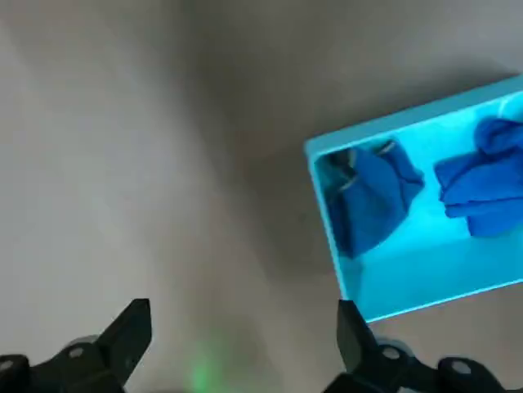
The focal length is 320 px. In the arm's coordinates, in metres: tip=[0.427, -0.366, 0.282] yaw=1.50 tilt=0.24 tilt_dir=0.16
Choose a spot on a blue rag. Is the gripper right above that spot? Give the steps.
Blue rag: at (482, 182)
Spot straight below the gripper: (247, 163)
Gap right in the picture ≈ 0.311 m
Gap up in the picture ≈ -0.023 m
Picture right, in the arm's axes = (cos(yaw), sin(yaw)) = (cos(1.50), sin(1.50)) = (0.071, 0.997)
Picture up, in the arm's axes = (-sin(yaw), cos(yaw)) = (-0.997, 0.071)
Move = gap right * picture right + gap up * picture up = 0.311 * (0.071, 0.997) + (-0.023) * (-0.997, 0.071) = (0.045, 0.308) m
Target = tip + move = (0.427, -0.366) + (0.045, 0.308) = (0.472, -0.058) m
Distance to move = sqrt(0.045^2 + 0.308^2) = 0.311 m
Lined up (within 0.02 m)? 0.311 >= 0.02, so no
